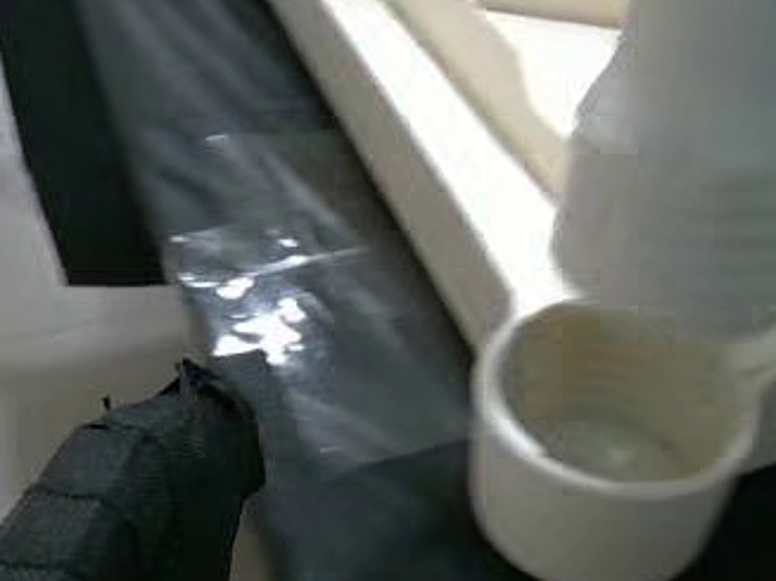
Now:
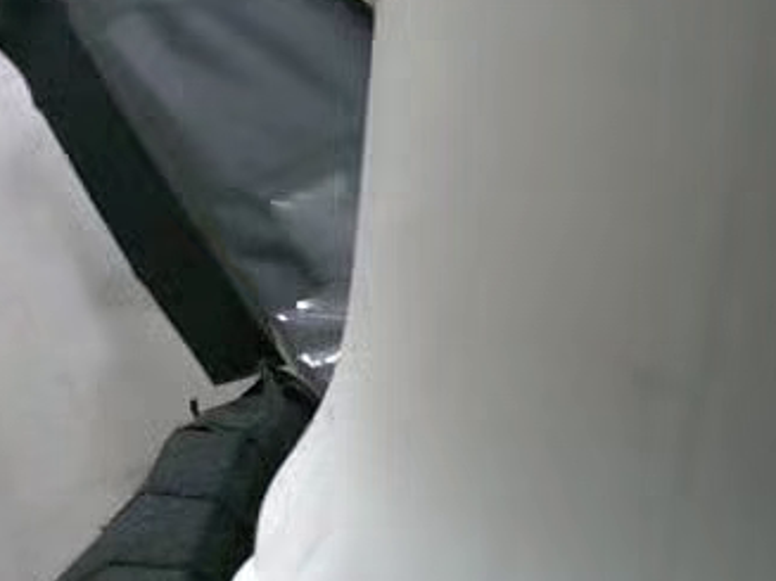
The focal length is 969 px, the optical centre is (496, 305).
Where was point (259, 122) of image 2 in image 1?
[209, 66]
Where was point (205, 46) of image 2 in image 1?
out of view
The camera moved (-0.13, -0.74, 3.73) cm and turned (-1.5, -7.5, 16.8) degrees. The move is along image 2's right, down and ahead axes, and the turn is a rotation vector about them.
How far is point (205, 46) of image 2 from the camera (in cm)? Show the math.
Match in image 1: out of view, so can't triangulate
Depth by eye ≈ 39.6 cm
